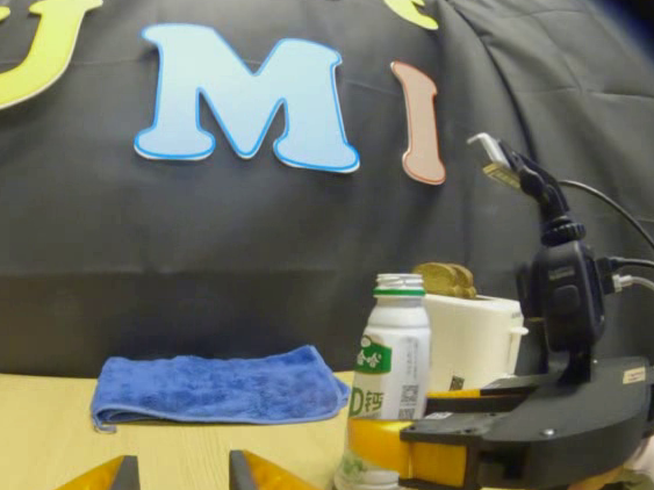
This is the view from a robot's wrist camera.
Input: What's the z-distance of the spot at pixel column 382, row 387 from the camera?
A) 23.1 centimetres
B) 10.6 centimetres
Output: A)
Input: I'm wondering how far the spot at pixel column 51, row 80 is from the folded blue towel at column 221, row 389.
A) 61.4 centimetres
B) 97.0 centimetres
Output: A)
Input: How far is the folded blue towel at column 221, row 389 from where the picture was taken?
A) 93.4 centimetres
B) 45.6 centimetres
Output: B)
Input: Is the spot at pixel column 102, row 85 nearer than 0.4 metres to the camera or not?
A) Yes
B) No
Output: B)
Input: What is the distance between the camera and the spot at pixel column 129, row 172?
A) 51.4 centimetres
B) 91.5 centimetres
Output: A)
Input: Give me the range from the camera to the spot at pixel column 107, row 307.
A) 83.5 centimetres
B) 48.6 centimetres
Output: B)
